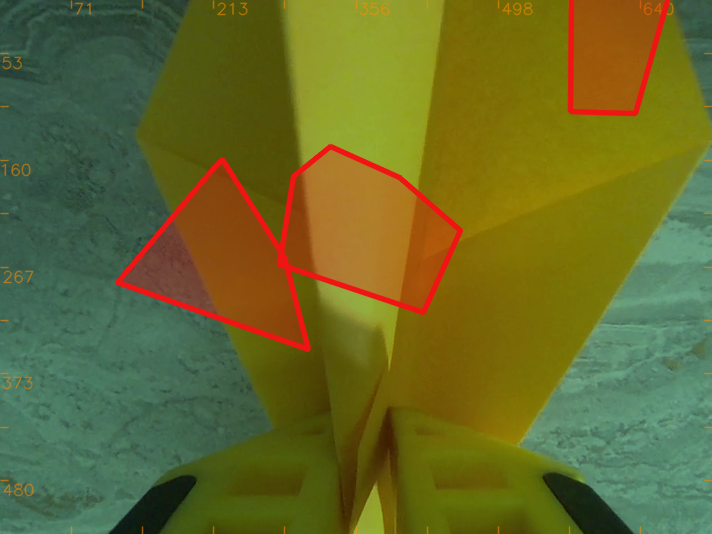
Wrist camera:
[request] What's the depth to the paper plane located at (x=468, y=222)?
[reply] ~3 inches.
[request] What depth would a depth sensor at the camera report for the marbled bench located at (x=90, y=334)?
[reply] ~4 inches.
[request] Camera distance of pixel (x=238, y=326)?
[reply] ~4 inches.
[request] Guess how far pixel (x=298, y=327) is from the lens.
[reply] ~3 inches.
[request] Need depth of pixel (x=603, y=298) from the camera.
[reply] ~3 inches.
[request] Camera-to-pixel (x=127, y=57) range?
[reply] ~3 inches.
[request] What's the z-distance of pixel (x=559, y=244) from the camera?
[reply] ~3 inches.
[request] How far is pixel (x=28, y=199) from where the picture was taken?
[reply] ~3 inches.
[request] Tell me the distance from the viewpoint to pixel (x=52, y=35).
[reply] ~3 inches.
